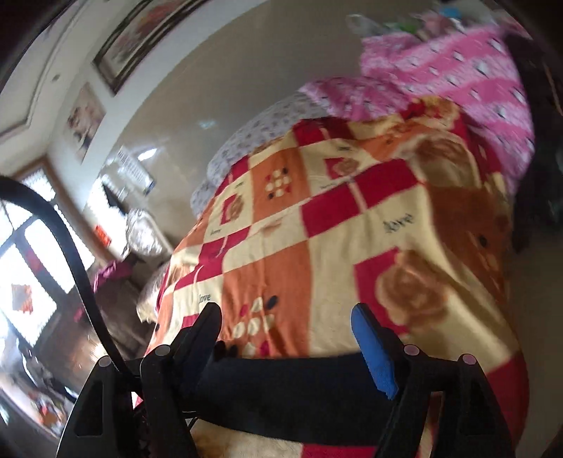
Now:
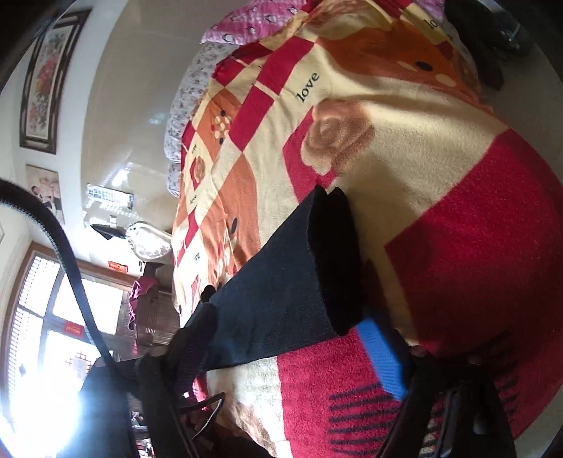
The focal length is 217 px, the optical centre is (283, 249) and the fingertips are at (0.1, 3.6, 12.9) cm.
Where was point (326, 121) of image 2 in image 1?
[409, 274]
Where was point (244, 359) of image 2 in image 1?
[258, 431]
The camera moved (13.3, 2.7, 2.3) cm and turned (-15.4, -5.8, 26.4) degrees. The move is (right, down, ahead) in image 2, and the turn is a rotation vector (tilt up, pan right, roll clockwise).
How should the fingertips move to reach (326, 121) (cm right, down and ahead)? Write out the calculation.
In image 1: (409, 274)
Lens distortion: too large to triangulate
Depth ≈ 21.3 cm
Right of the camera ≈ 4.9 cm
Down from the camera ≈ -14.6 cm
Offset = (right, down, depth) - fingertips = (4.9, -14.6, 21.3) - (0.1, 3.6, 12.9) = (4.8, -18.2, 8.4) cm
Between the fingers? no
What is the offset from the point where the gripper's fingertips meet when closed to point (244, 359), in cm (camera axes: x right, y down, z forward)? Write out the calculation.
In image 1: (258, 431)
Lens distortion: too large to triangulate
Depth ≈ 22.6 cm
Right of the camera ≈ -4.5 cm
Down from the camera ≈ 12.7 cm
Offset = (right, down, depth) - fingertips = (-4.5, 12.7, 22.6) - (0.1, 3.6, 12.9) = (-4.6, 9.1, 9.7) cm
Between the fingers? no
